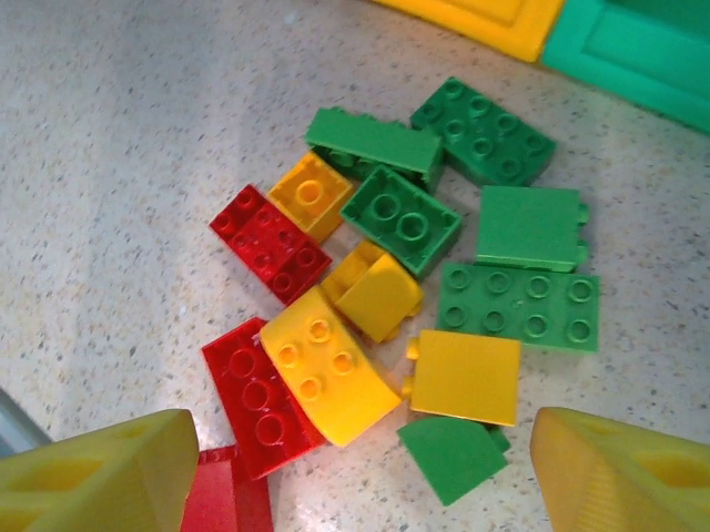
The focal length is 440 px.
Comparing how far point (281, 88) and point (401, 220) are from the camera, the nearer is point (401, 220).
The depth of the pale speckled table at (134, 133) is 27.9 centimeters.
The actual distance between point (152, 344) and the pale speckled table at (134, 133) is close to 14.0 centimeters.
The camera is separated from point (201, 336) by 23.0 centimeters.
